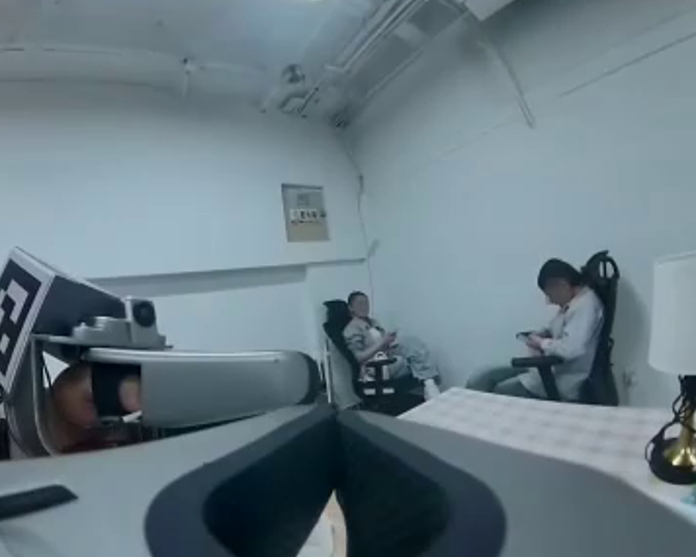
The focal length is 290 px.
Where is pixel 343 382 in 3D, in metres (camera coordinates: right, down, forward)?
(-0.033, 0.798, 2.231)

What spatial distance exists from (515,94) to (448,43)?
67.4 cm

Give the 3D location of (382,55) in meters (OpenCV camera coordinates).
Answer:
(0.272, -1.625, 1.818)

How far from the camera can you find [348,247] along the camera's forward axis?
248.4 cm

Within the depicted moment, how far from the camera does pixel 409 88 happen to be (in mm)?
1967

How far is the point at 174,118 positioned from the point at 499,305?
8.166ft

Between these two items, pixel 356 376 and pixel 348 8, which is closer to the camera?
pixel 348 8

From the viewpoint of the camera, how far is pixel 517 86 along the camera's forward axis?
136.5 cm

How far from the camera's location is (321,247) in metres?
2.330

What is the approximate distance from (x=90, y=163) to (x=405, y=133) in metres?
2.205

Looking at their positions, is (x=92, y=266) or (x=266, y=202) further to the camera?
(x=266, y=202)

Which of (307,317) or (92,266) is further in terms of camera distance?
(307,317)

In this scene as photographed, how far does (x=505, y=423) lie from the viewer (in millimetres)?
668

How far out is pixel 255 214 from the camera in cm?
202.8

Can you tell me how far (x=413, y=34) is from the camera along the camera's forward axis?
1.610 metres

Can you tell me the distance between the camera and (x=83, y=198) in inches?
53.65

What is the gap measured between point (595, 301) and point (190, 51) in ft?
8.351

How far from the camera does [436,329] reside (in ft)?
6.843

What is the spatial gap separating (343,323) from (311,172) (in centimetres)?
125.0

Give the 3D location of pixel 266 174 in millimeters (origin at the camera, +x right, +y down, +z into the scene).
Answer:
(-614, -782, 2099)

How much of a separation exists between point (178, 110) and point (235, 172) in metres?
0.632
